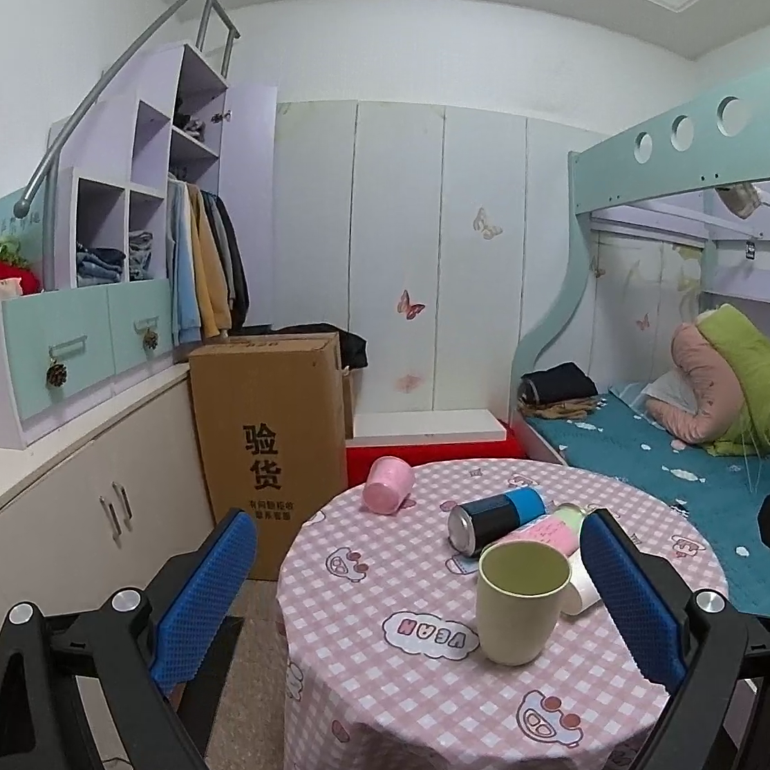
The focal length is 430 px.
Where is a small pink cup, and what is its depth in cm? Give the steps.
Pixel: (388, 484)
Endpoints: (378, 513), (398, 458)
Size in pixels = √((398 − 378)² + (513 − 458)²) = 59 px
Actual size ≈ 8.4 cm
Distance from the camera = focal length × actual size ÷ size in pixels = 430 × 8.4 ÷ 59 = 61.2 cm
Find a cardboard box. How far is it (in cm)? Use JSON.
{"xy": [269, 396], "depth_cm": 115.9}
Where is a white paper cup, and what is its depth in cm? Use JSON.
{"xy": [522, 577], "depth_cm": 35.1}
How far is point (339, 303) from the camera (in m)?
1.799
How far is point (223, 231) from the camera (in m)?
1.430
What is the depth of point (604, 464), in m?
1.312
